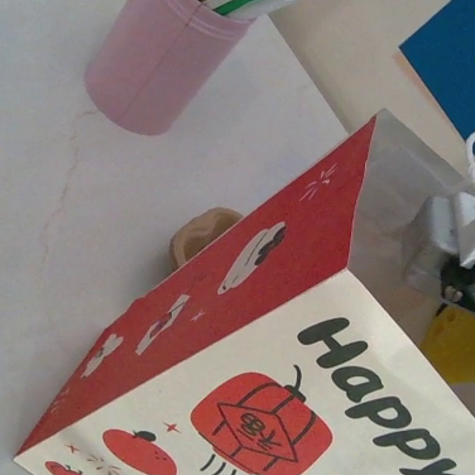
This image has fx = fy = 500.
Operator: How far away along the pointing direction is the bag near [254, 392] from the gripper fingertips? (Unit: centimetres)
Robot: It's 5.8 cm.
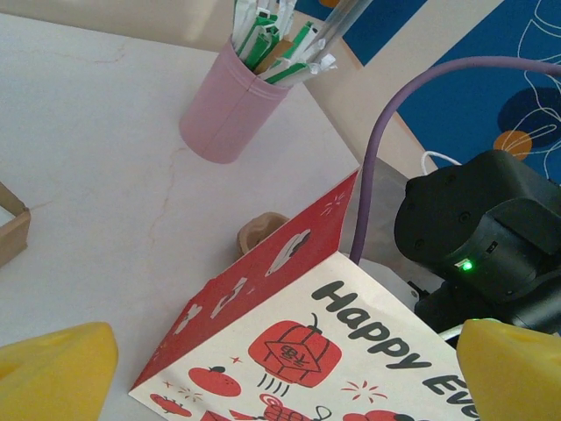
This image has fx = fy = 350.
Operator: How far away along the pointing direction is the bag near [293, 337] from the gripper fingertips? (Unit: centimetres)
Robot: It's 6.6 cm.
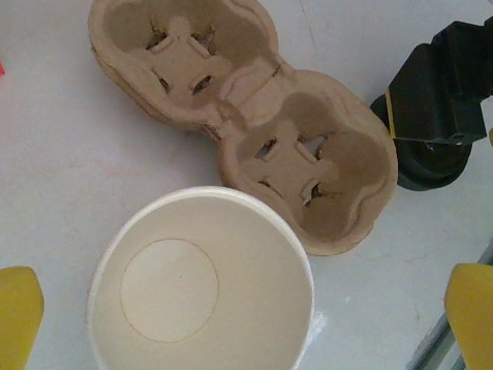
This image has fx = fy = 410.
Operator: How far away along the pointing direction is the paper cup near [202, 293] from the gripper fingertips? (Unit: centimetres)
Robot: It's 12.0 cm.
